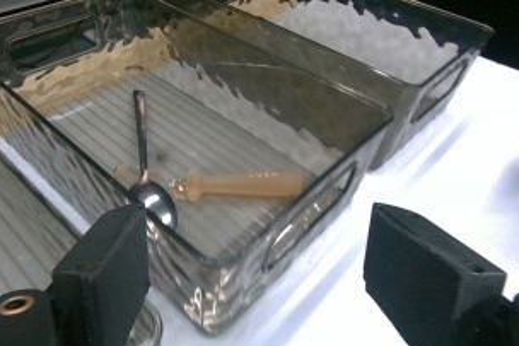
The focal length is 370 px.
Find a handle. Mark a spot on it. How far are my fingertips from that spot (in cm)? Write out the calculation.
Where the fingertips would meet: pixel (255, 229), depth ~ 11.4 cm
Handle: pixel (267, 183), depth ~ 26.1 cm
Ahead = object depth - fingertip depth = 26.1 - 11.4 = 14.7 cm
Right of the fingertips ~ 2.1 cm
Down from the fingertips ~ -2.3 cm
Distance = sqrt(ahead**2 + right**2 + down**2) = sqrt(14.7**2 + 2.1**2 + (-2.3)**2) = 15.0 cm
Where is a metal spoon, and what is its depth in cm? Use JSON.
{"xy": [149, 191], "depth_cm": 24.7}
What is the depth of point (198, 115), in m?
0.329
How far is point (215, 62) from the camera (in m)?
0.300
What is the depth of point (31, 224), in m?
0.232
